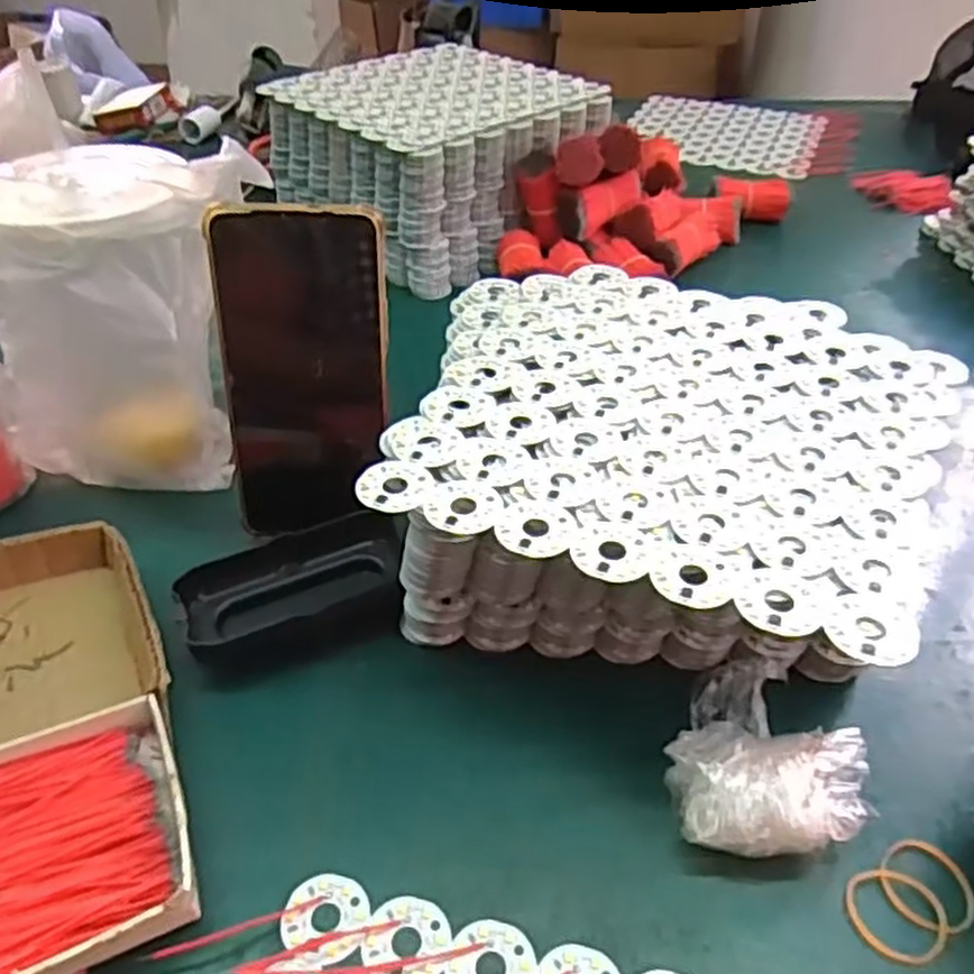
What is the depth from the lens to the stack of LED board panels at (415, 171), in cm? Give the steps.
Opposite edges: (259, 91), (611, 91)
Physical size across the view ≈ 30.9 cm
Size in the image = 611 - 259 = 352 px
Focal length ≈ 840 px
Distance = focal length × physical size / size in the image = 840 × 30.9 / 352 = 73.7 cm
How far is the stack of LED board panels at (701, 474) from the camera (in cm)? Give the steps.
Opposite edges: (356, 481), (938, 543)
Physical size across the view ≈ 29.1 cm
Size in the image = √((938 - 356)² + (543 - 481)²) = 585 px
Distance = focal length × physical size / size in the image = 840 × 29.1 / 585 = 41.8 cm
